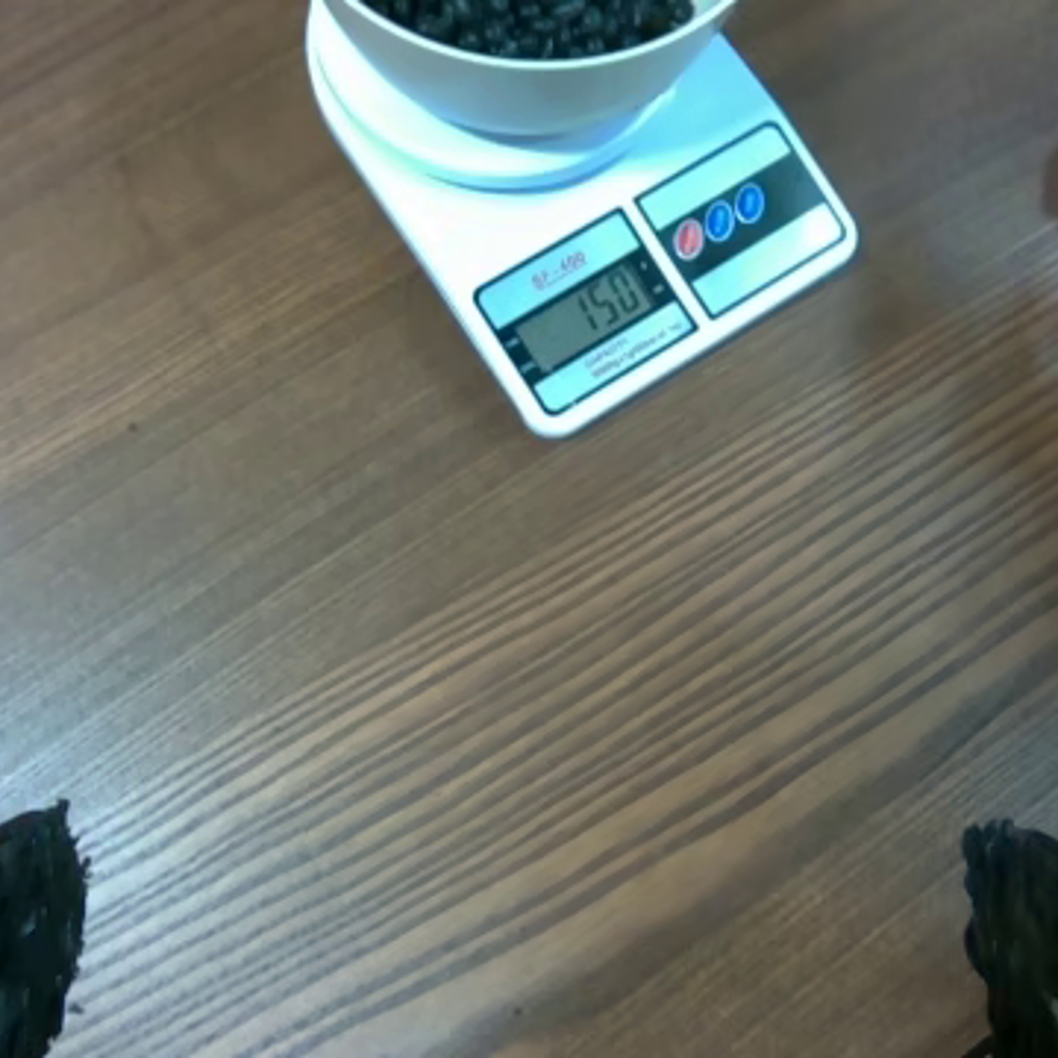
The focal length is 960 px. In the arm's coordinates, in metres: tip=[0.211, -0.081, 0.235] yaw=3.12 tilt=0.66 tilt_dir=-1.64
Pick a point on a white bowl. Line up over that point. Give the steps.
White bowl: pixel (521, 98)
Spot straight below the gripper: (519, 768)
Error right in the picture: about -0.002 m
Error up in the picture: about 0.204 m
Picture right, in the arm's axes = (cos(yaw), sin(yaw)) = (cos(3.12), sin(3.12)) = (-1.000, 0.022)
Picture up, in the arm's axes = (-sin(yaw), cos(yaw)) = (-0.022, -1.000)
Move = error right * picture right + error up * picture up = -0.002 * (-1.000, 0.022) + 0.204 * (-0.022, -1.000) = (-0.002, -0.204) m
New position = tip + move = (0.211, -0.081) + (-0.002, -0.204) = (0.209, -0.285) m
Length of the move = sqrt((-0.002)^2 + (-0.204)^2) = 0.204 m
Lined up already (within 0.02 m)? 0.204 >= 0.02, so no
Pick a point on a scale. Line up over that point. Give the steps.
Scale: pixel (612, 239)
Spot straight below the gripper: (519, 768)
Error right in the picture: about 0.033 m
Error up in the picture: about 0.192 m
Picture right, in the arm's axes = (cos(yaw), sin(yaw)) = (cos(3.12), sin(3.12)) = (-1.000, 0.022)
Picture up, in the arm's axes = (-sin(yaw), cos(yaw)) = (-0.022, -1.000)
Move = error right * picture right + error up * picture up = 0.033 * (-1.000, 0.022) + 0.192 * (-0.022, -1.000) = (-0.037, -0.191) m
New position = tip + move = (0.211, -0.081) + (-0.037, -0.191) = (0.174, -0.272) m
Length of the move = sqrt((-0.037)^2 + (-0.191)^2) = 0.195 m
Lined up already (within 0.02 m)? 0.195 >= 0.02, so no
